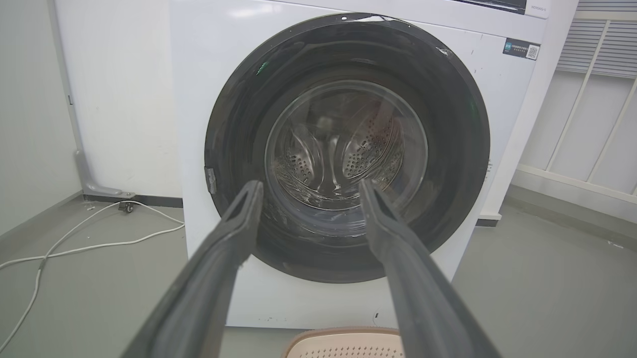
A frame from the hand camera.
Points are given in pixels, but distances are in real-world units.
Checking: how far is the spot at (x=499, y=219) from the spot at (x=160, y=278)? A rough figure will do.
I get 1.53 m.
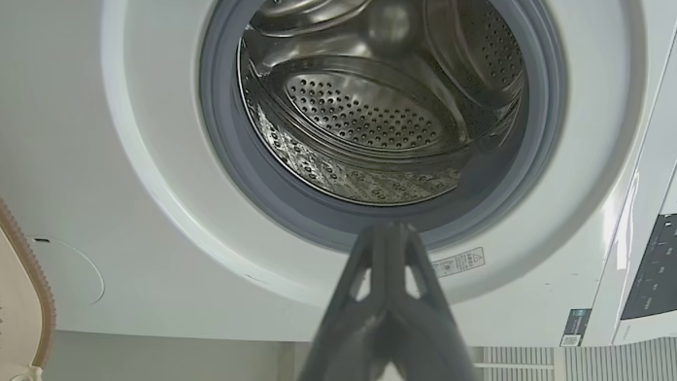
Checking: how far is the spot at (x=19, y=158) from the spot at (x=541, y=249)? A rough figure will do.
I get 0.56 m.
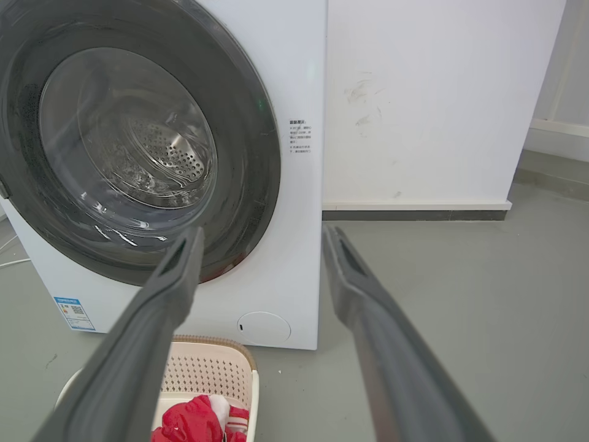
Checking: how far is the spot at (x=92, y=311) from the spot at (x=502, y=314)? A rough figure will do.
I get 0.99 m.
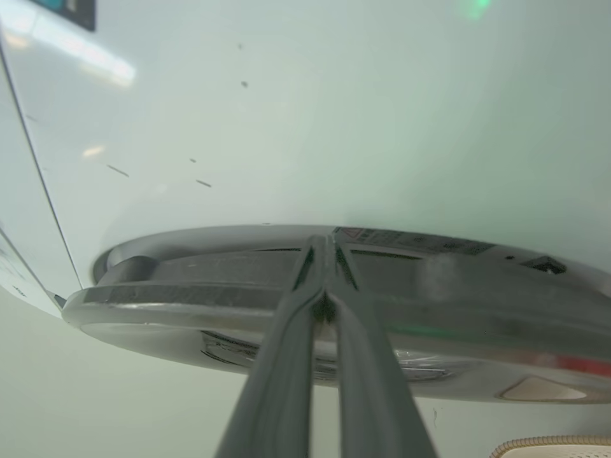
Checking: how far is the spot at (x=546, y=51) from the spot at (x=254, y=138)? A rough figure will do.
I get 0.08 m.
